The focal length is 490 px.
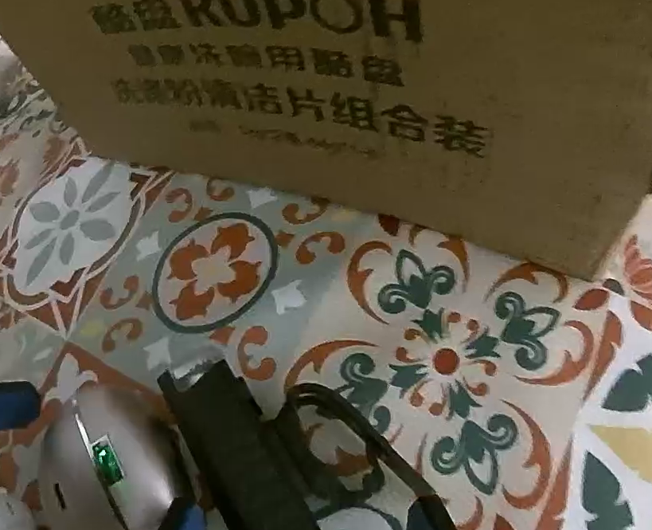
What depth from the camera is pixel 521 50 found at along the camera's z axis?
93mm

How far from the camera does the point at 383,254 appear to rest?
173mm

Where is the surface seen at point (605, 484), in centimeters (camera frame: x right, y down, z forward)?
(8.6, 6.1, 12.0)

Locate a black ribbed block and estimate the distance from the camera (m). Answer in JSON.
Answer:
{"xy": [251, 472], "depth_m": 0.115}

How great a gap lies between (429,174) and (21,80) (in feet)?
1.18

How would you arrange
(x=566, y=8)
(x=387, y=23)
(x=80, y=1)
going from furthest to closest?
(x=80, y=1) → (x=387, y=23) → (x=566, y=8)

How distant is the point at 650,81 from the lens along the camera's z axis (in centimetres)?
8.0

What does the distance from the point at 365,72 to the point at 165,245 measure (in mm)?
114

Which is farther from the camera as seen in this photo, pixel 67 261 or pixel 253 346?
pixel 67 261

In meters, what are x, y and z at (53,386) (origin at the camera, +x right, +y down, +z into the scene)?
(-0.110, 0.044, 0.171)

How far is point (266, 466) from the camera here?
0.379ft

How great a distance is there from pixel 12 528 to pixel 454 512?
14.4cm

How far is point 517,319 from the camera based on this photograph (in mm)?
153

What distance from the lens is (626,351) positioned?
141mm

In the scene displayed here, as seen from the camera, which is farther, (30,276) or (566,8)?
(30,276)

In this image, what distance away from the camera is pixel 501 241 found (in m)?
0.16

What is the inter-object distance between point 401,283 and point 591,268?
2.55 inches

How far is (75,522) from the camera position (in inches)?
4.48
